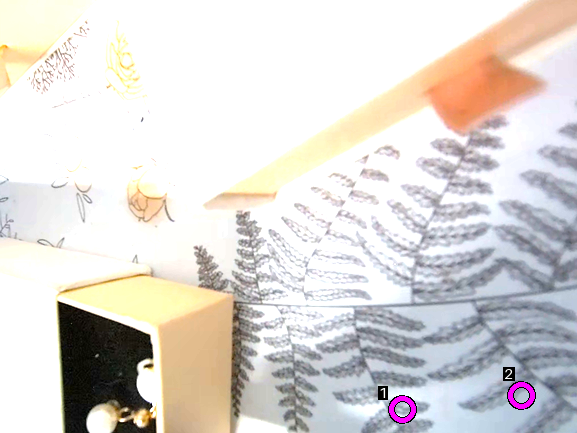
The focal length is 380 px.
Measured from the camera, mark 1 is 9.2 centimetres away.
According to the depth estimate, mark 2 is 8.3 centimetres from the camera.
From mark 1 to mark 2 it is 2.3 centimetres.
